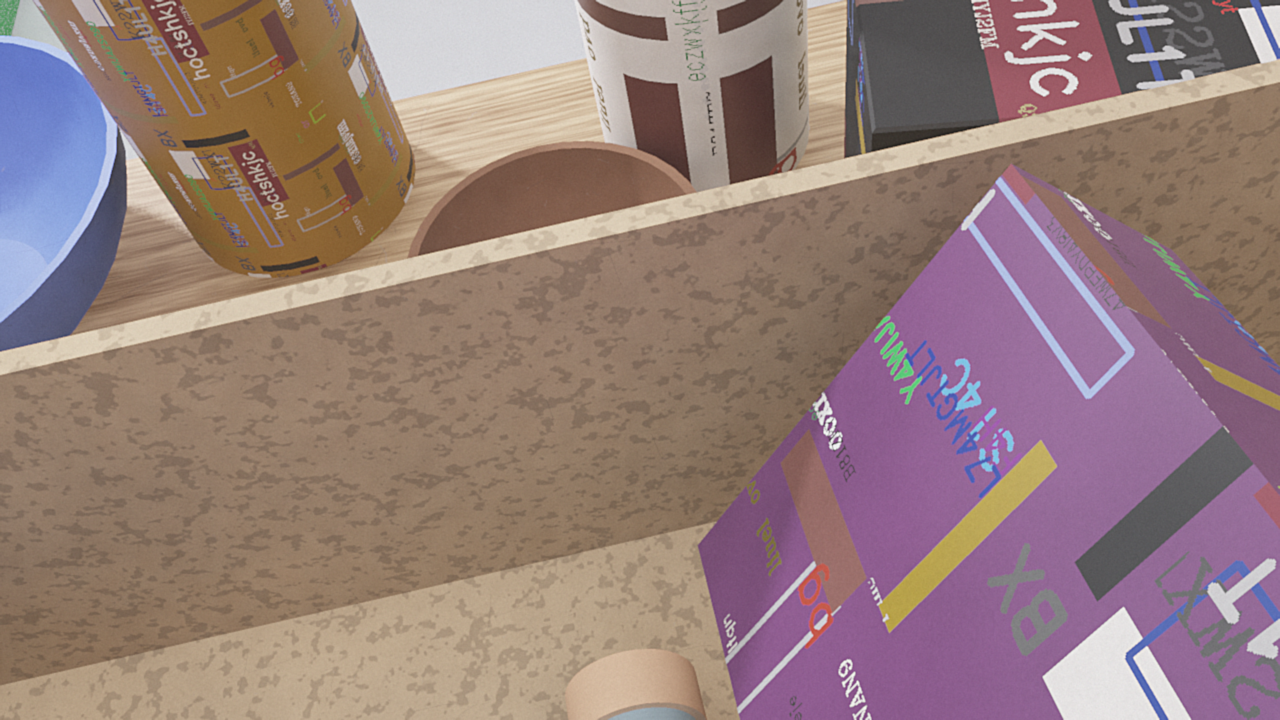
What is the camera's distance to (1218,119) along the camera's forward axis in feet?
0.686

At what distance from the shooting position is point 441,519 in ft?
0.893

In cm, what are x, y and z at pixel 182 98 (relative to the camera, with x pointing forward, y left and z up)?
(30.5, 12.3, 7.0)

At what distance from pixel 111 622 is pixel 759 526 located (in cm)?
17.5

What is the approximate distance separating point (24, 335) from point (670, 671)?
0.205 metres

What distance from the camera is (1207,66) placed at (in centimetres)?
24.2

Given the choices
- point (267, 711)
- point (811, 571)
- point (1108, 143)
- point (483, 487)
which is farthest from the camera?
point (267, 711)

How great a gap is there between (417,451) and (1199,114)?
169 mm

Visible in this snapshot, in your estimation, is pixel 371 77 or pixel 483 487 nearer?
pixel 483 487

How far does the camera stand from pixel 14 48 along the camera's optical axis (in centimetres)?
38.1

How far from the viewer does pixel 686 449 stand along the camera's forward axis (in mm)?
267

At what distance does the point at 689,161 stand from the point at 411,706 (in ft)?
0.569

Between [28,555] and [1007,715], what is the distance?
212mm

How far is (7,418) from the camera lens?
214 mm

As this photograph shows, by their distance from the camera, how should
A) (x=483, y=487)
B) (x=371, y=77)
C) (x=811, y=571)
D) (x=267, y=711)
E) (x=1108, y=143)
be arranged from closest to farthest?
1. (x=811, y=571)
2. (x=1108, y=143)
3. (x=483, y=487)
4. (x=267, y=711)
5. (x=371, y=77)

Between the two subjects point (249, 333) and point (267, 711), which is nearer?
point (249, 333)

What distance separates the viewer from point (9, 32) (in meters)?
1.663

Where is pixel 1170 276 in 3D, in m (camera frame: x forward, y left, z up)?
(0.176, -0.082, 0.013)

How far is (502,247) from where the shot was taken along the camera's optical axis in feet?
0.675

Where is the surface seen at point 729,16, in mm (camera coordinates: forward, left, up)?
(301, -24, 91)

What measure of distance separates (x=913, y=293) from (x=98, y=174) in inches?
12.00

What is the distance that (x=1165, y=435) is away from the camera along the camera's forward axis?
0.136 meters
